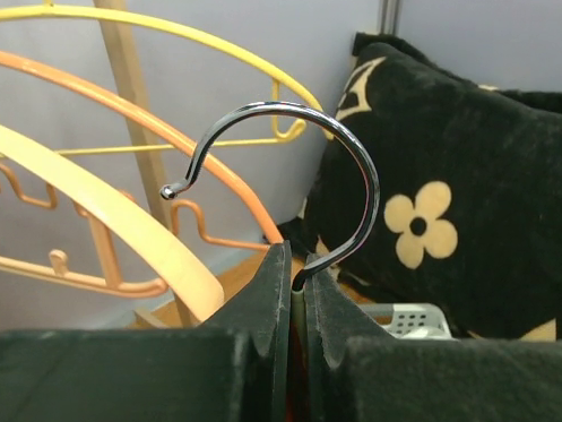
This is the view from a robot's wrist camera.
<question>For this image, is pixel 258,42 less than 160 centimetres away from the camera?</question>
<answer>Yes</answer>
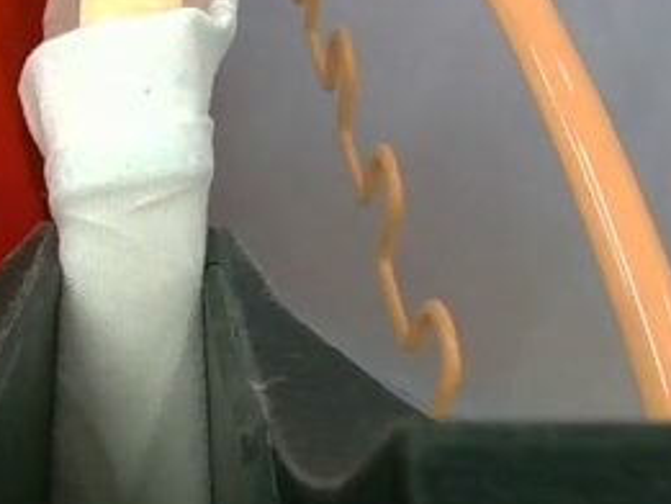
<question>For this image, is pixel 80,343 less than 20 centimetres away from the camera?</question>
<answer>Yes</answer>
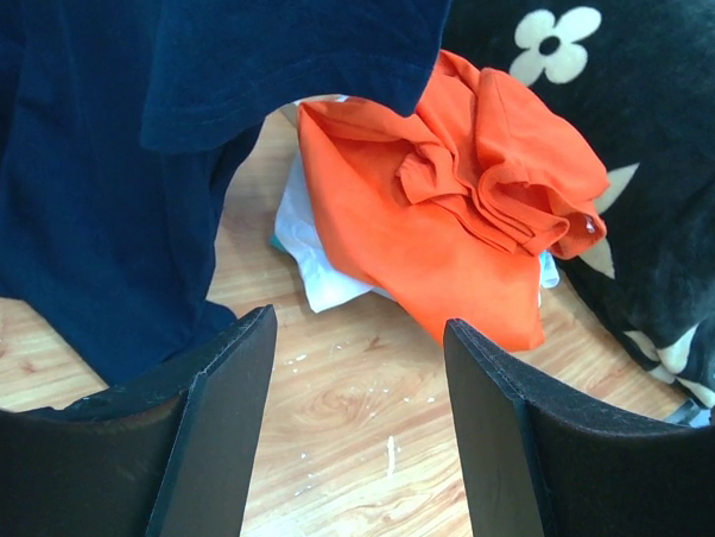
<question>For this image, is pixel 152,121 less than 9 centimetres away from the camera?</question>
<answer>No</answer>
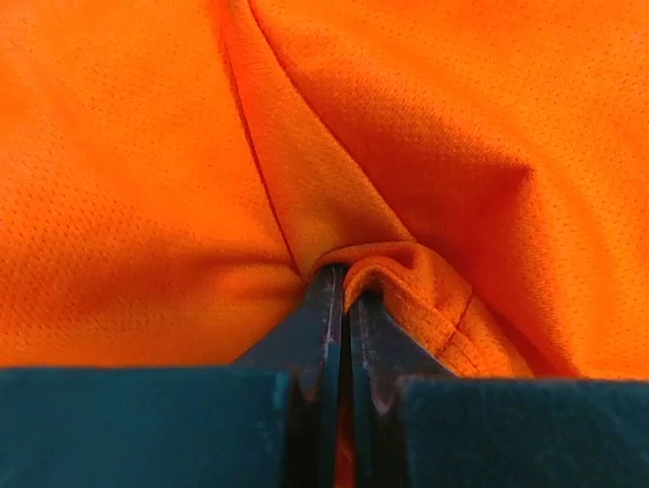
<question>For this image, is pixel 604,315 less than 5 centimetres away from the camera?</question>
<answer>No</answer>
